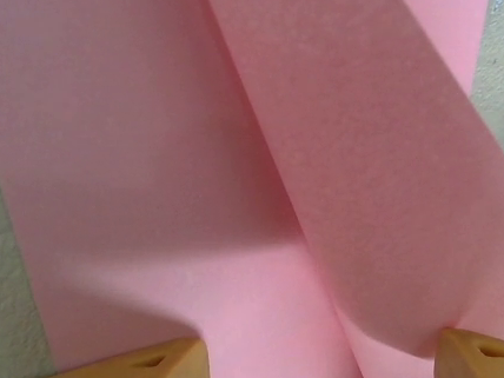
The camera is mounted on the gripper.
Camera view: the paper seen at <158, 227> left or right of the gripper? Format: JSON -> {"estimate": "left"}
